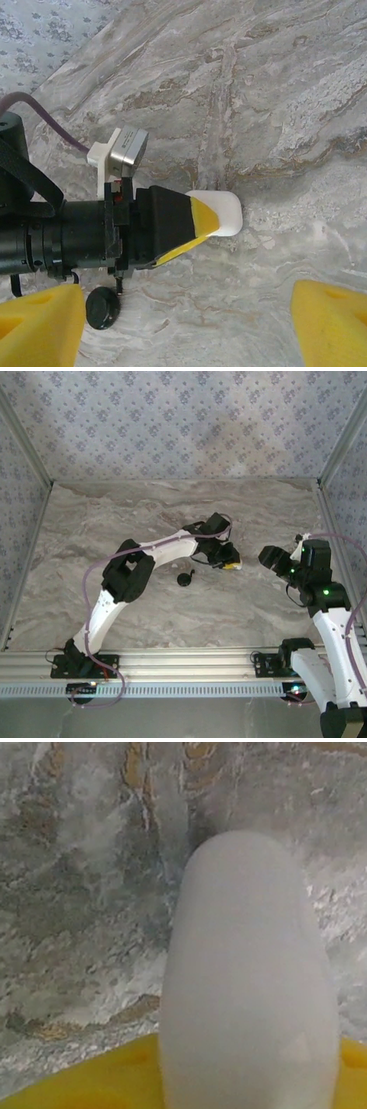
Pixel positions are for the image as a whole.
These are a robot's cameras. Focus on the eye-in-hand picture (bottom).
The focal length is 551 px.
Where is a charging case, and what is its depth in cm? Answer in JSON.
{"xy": [244, 1001], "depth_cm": 6.2}
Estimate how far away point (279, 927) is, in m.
0.071
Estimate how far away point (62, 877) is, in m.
0.094
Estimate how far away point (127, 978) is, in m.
0.112
